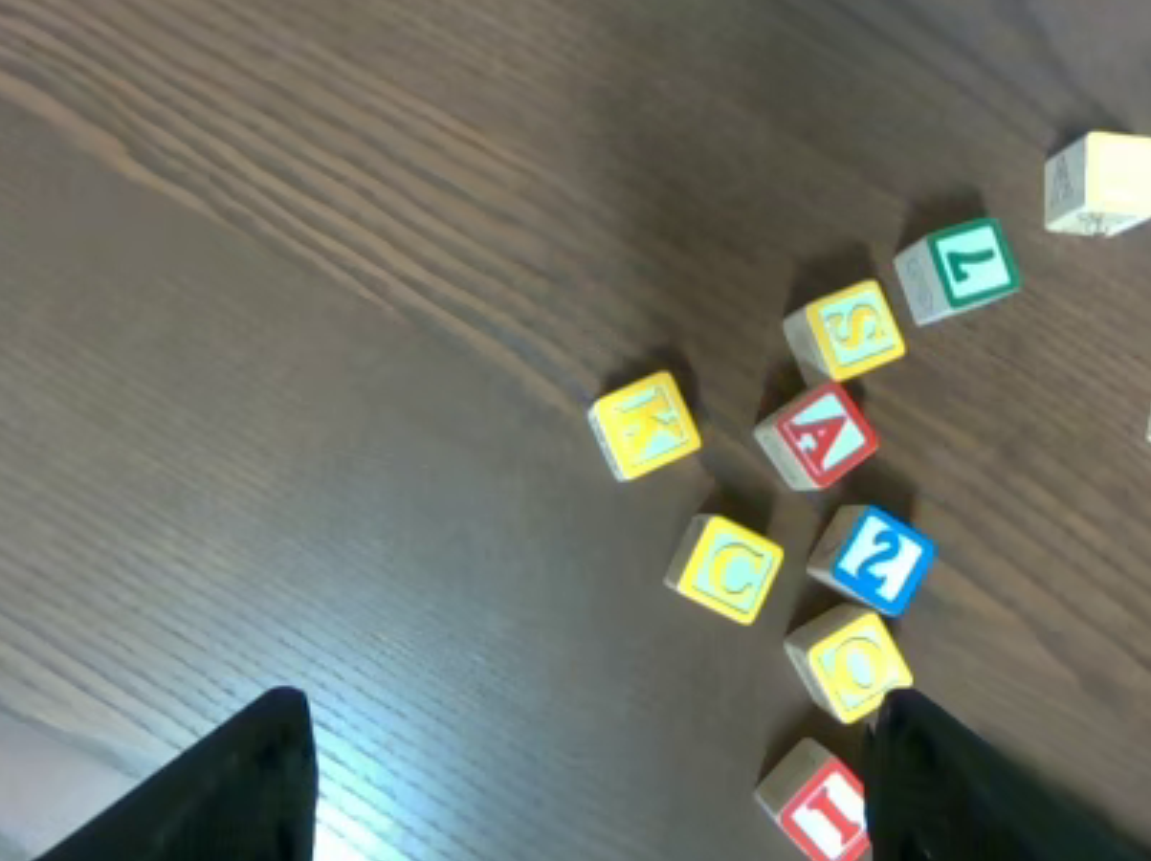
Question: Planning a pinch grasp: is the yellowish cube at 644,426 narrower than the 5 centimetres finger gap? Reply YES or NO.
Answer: YES

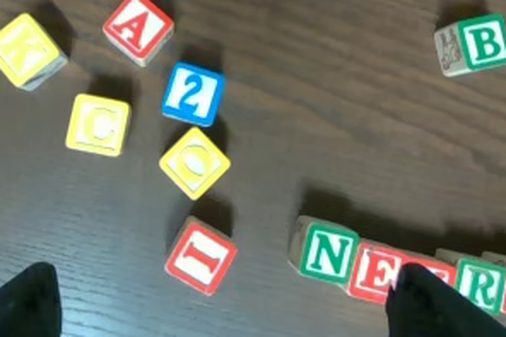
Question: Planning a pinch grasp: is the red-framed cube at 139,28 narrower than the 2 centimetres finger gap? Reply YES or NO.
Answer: NO

